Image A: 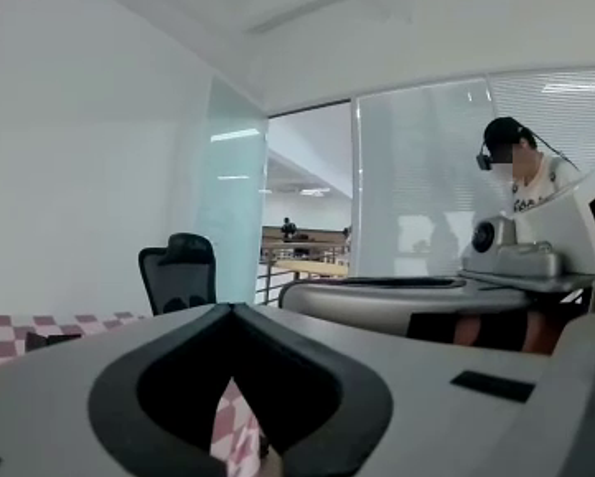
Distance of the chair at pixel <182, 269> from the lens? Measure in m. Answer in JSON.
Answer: {"estimate_m": 1.31}
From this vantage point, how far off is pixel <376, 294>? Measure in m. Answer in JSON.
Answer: {"estimate_m": 0.11}
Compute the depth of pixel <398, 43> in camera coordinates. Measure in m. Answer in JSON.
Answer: {"estimate_m": 1.78}
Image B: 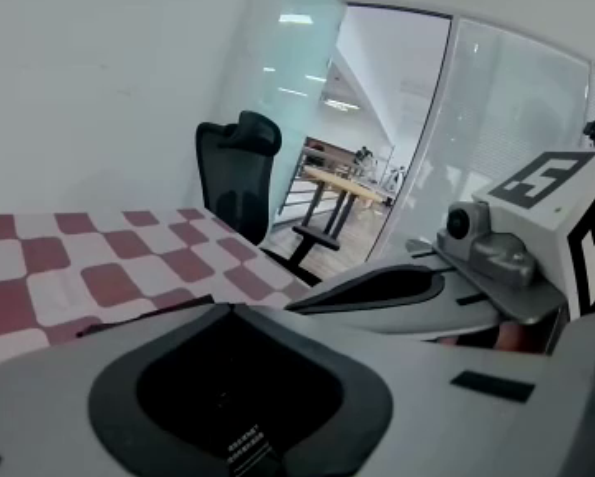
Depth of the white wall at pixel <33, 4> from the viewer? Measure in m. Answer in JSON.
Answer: {"estimate_m": 0.25}
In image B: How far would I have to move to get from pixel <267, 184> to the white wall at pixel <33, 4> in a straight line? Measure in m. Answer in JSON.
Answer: {"estimate_m": 1.24}
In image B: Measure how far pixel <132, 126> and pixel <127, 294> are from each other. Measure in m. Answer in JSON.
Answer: {"estimate_m": 0.89}
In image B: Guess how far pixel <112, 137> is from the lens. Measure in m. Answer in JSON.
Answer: {"estimate_m": 0.77}
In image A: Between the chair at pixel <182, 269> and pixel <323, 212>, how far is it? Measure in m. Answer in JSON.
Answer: {"estimate_m": 2.81}
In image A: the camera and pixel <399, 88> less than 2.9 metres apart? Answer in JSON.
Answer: {"estimate": true}
